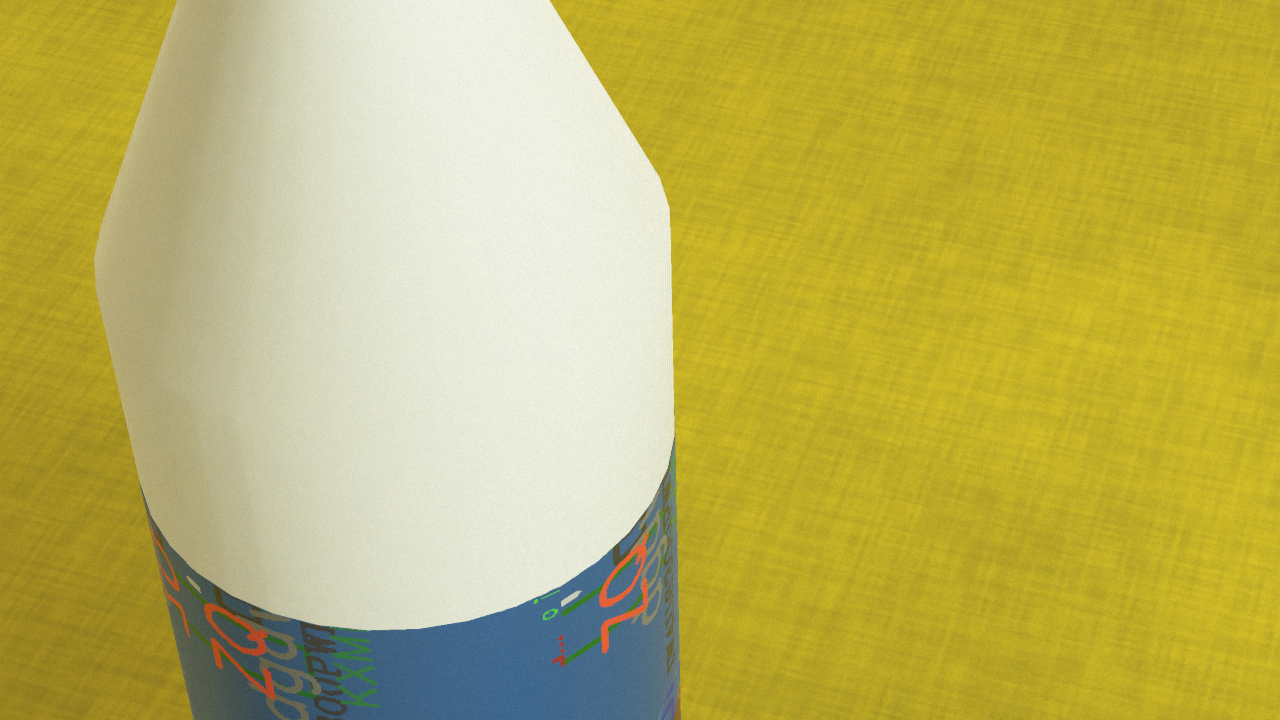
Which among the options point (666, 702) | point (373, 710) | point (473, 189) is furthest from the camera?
point (666, 702)

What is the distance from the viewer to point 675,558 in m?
0.371

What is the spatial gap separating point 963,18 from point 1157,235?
99 mm

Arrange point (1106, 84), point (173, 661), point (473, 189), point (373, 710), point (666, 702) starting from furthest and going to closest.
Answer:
point (1106, 84) → point (173, 661) → point (666, 702) → point (373, 710) → point (473, 189)

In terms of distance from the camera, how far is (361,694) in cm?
34.1

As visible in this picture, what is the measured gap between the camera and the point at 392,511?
316mm

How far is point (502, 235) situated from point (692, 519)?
25.2cm

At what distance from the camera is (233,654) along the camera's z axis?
0.347 m

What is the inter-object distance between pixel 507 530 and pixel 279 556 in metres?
0.030

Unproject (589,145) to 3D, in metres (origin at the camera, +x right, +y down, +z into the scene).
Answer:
(-0.006, -0.027, 0.314)

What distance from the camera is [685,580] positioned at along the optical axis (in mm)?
537

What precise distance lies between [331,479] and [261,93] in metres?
0.050

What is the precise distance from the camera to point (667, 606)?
36.9 cm

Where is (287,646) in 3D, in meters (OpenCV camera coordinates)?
(-0.047, 0.038, 0.338)

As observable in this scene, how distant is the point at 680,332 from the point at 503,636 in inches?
10.30

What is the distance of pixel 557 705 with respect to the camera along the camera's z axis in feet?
1.155

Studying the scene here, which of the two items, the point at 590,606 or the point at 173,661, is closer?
the point at 590,606

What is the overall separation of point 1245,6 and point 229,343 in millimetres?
442

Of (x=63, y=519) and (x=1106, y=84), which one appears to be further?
(x=1106, y=84)

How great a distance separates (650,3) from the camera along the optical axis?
27.16 inches

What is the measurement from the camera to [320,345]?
303 mm

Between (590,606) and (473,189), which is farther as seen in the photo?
(590,606)

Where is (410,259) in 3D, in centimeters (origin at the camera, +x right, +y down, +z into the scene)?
(-2.7, -1.2, 30.0)
